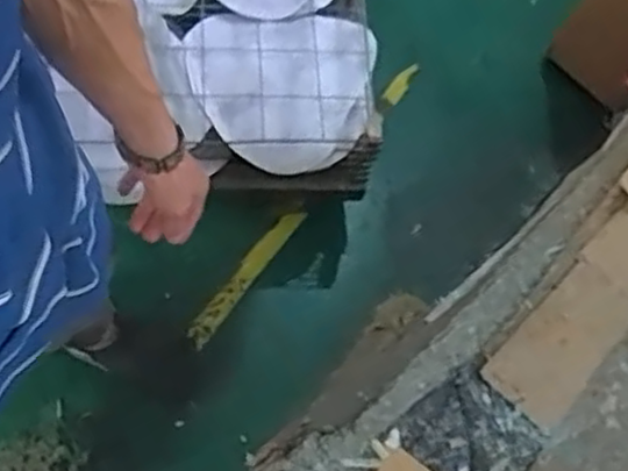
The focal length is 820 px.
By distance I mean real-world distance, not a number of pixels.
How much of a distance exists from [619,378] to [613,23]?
46.74 inches

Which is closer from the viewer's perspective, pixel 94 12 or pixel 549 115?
pixel 94 12

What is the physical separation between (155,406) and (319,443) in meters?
0.74

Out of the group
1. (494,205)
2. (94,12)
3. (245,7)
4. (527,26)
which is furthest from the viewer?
(527,26)

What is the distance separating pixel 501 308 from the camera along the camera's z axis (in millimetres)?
817

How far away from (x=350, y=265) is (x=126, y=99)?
3.322ft

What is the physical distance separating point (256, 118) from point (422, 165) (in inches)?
16.82

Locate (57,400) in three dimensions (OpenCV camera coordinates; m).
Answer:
(-0.454, 0.292, 1.405)

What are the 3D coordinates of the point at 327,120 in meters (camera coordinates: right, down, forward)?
(0.021, -0.197, 1.453)

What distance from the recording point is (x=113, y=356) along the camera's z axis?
1435 mm

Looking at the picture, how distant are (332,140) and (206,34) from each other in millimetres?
302

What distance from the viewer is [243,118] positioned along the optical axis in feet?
4.76

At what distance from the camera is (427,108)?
1784 millimetres

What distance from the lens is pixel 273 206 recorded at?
1618mm

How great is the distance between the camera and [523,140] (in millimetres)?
1791

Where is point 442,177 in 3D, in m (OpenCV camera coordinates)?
(0.259, -0.116, 1.718)

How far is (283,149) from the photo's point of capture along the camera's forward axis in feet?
4.73

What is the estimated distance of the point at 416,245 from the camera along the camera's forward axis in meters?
1.65

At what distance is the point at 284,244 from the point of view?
1612 millimetres

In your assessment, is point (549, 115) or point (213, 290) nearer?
point (213, 290)

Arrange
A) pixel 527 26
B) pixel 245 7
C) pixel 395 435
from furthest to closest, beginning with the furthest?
pixel 527 26
pixel 245 7
pixel 395 435

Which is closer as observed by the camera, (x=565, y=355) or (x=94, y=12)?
(x=94, y=12)

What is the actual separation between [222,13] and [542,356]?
97.8 cm
